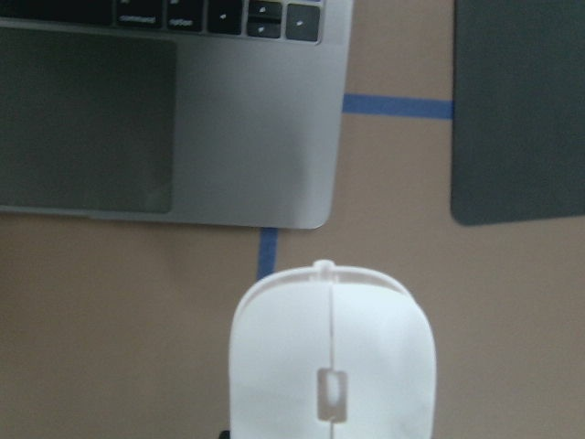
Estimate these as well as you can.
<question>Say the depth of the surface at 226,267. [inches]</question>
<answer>Maybe 9.4 in.</answer>
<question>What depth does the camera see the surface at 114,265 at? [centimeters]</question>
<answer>Around 23.4 cm.</answer>
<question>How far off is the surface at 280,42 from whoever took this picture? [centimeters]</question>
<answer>Somewhere near 21.5 cm.</answer>
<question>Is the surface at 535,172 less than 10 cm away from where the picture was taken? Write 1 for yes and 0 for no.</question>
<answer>0</answer>
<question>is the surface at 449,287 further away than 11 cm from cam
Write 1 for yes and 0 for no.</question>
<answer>1</answer>
